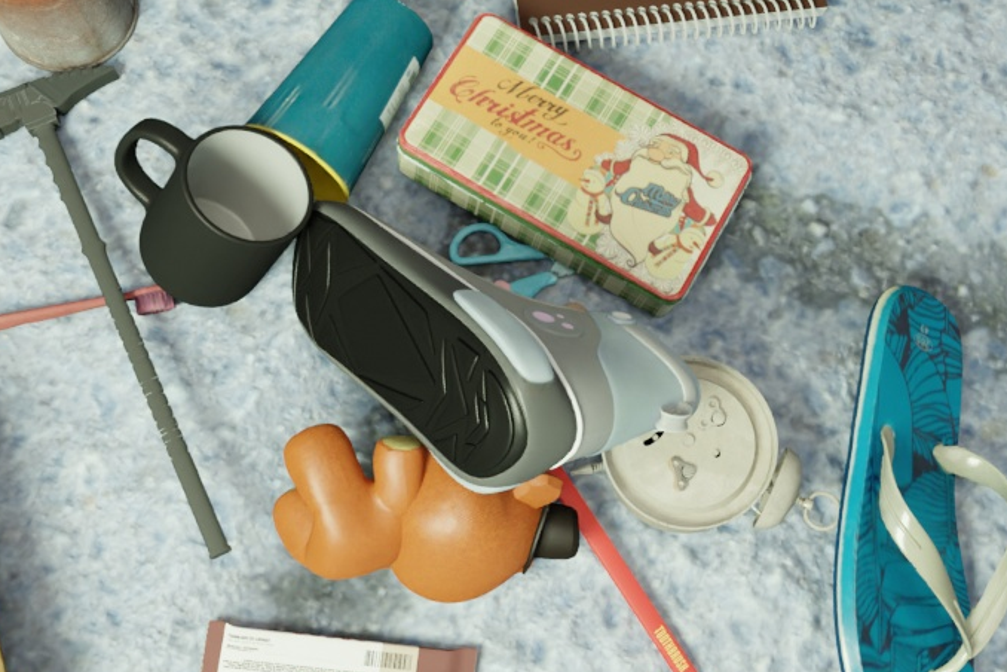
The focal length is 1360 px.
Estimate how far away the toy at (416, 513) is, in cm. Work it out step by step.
Opposite edges: (275, 501), (532, 555)
Real size parallel to the image plane ≈ 15.0 cm
Apparent size = √((532 - 275)² + (555 - 501)²) = 263 px
Distance = focal length × real size / apparent size = 1360 × 15.0 / 263 = 77.6 cm
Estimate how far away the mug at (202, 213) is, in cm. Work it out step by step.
Opposite edges: (118, 176), (308, 176)
Real size parallel to the image plane ≈ 11.1 cm
Apparent size = 308 - 118 = 190 px
Distance = focal length × real size / apparent size = 1360 × 11.1 / 190 = 79.5 cm
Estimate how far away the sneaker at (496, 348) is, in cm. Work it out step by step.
Opposite edges: (293, 245), (696, 407)
Real size parallel to the image plane ≈ 25.4 cm
Apparent size = √((696 - 293)² + (407 - 245)²) = 434 px
Distance = focal length × real size / apparent size = 1360 × 25.4 / 434 = 79.6 cm
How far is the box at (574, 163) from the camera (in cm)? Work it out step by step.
Opposite edges: (429, 85), (715, 244)
Real size parallel to the image plane ≈ 20.7 cm
Apparent size = √((715 - 429)² + (244 - 85)²) = 327 px
Distance = focal length × real size / apparent size = 1360 × 20.7 / 327 = 86.1 cm
